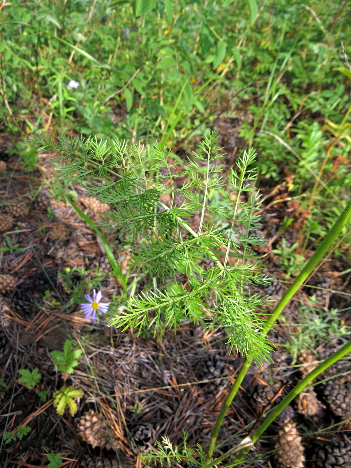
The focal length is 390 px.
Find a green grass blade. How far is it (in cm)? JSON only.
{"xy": [105, 244], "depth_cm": 39.2}
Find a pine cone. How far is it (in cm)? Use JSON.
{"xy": [96, 431], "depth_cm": 38.2}
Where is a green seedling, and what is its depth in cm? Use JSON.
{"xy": [66, 358], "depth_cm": 41.2}
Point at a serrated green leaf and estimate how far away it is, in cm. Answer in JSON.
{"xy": [66, 399], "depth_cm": 39.4}
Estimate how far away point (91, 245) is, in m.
0.537
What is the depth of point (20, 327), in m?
0.456
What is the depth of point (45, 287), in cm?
48.0
